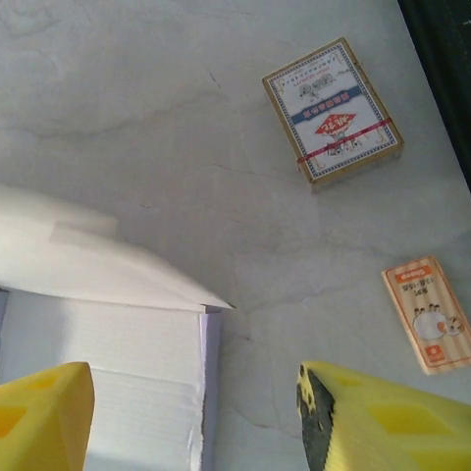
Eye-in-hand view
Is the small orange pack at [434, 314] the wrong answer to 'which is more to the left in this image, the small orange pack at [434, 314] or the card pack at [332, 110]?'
Yes
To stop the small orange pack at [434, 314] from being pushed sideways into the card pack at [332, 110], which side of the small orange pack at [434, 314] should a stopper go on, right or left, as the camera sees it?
Left
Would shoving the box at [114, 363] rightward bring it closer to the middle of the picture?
Yes
